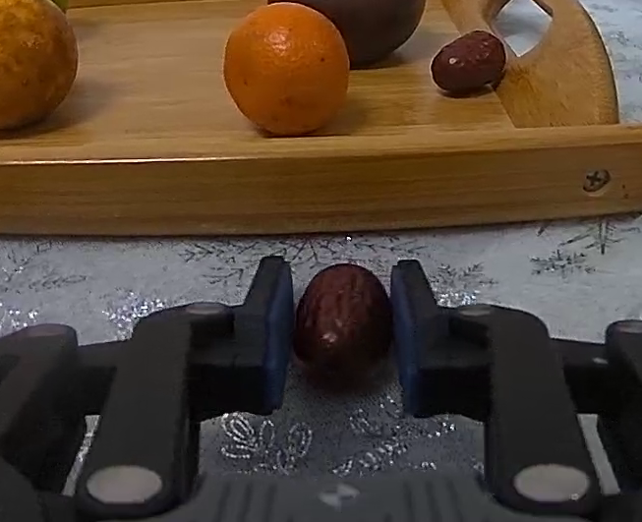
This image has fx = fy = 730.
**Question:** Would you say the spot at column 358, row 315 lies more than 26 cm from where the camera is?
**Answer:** No.

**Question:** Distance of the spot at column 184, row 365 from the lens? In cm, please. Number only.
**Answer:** 8.7

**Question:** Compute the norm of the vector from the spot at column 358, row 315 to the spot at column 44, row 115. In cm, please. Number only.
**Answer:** 17.0

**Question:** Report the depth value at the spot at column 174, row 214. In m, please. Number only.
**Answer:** 0.199

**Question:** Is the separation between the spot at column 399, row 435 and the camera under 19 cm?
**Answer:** Yes.

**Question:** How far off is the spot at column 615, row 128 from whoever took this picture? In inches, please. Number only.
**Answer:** 7.4

